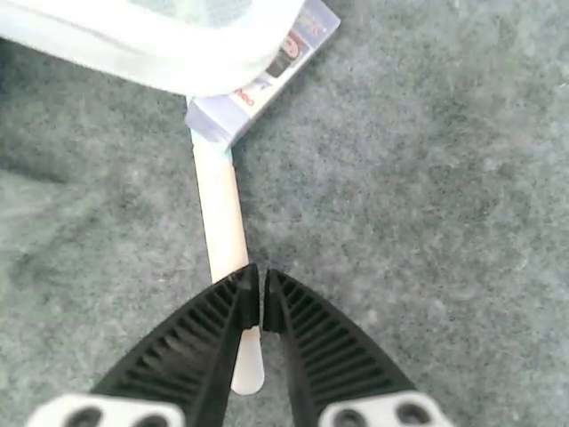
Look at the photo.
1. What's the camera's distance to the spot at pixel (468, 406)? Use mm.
140
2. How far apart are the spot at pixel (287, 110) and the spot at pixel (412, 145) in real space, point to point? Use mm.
48
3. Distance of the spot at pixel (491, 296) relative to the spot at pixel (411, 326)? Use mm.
32
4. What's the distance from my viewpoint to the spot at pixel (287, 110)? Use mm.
147
